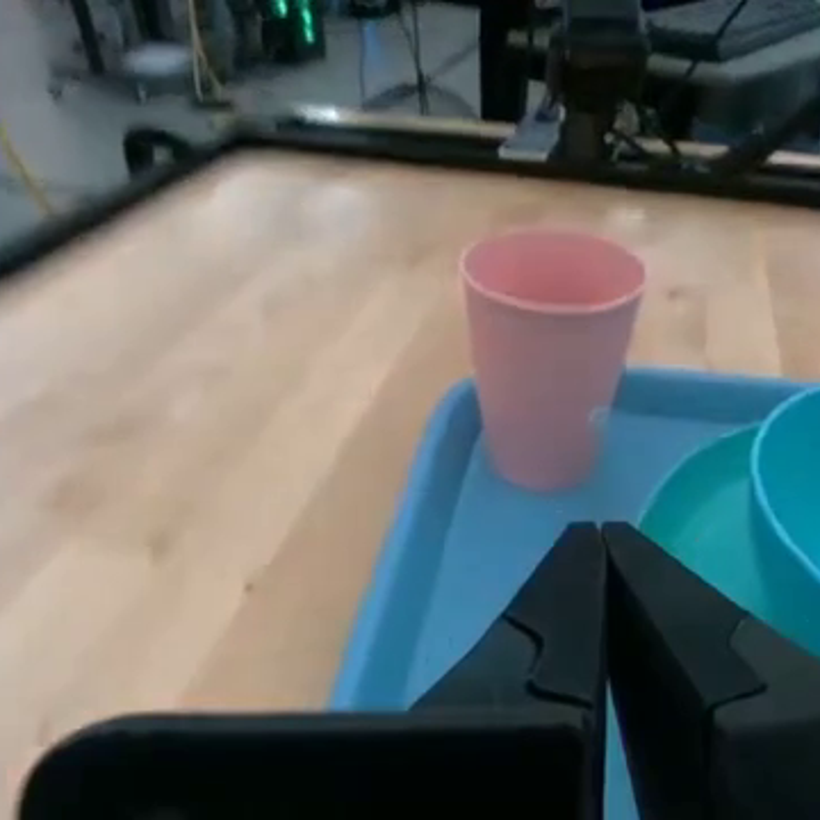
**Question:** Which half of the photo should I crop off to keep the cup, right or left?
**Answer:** Left

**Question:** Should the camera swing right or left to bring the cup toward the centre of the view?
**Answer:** Right

